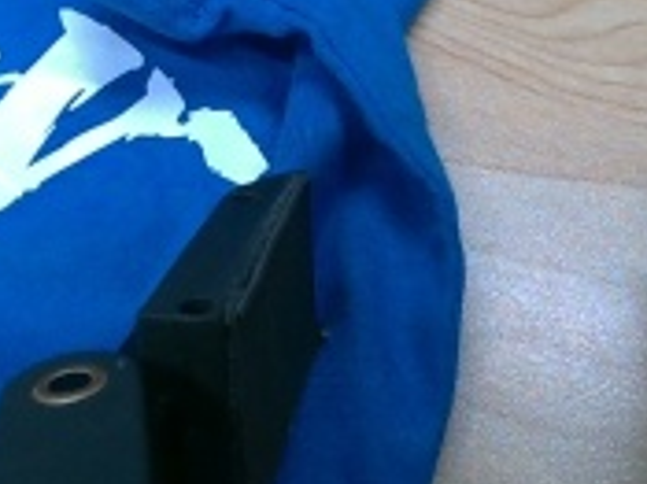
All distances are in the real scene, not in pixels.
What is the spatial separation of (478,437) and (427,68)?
0.06 metres

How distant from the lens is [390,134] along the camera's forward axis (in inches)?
3.80

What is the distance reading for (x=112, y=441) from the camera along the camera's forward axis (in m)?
0.06

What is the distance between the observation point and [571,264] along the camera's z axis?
4.33 inches

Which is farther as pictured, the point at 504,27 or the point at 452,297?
the point at 504,27

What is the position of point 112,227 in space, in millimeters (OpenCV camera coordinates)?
(-27, -2, 108)

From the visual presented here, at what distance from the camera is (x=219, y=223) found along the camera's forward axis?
84 mm

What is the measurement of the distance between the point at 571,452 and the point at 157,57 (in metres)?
0.09

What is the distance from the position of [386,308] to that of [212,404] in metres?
0.03

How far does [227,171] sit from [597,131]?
0.185 feet

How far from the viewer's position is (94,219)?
117 millimetres

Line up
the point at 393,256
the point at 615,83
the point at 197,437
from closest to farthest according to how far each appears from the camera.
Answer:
the point at 197,437
the point at 393,256
the point at 615,83

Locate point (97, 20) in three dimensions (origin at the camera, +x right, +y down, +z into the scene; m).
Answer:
(-0.037, -0.037, 0.138)

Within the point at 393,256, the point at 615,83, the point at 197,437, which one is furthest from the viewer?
the point at 615,83

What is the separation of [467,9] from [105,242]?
0.230 ft

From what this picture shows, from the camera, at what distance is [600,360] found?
4.07 inches

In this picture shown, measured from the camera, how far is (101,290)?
3.87 inches

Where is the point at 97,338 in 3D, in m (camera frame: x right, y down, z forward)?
(-0.025, 0.010, 0.095)

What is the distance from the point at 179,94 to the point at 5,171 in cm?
2.7

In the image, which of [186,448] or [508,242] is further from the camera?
[508,242]

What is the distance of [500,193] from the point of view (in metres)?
0.12

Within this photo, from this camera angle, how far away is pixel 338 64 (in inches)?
3.93
